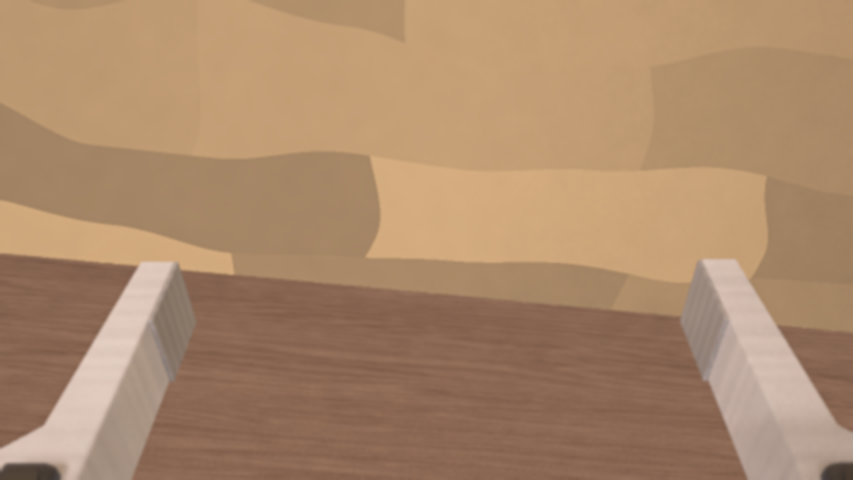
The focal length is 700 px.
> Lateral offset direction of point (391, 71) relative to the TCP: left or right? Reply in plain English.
Left for point (391, 71).
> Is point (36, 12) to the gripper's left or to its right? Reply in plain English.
Left!
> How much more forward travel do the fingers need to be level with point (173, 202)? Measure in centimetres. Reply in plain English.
About 5.2cm, forward only.
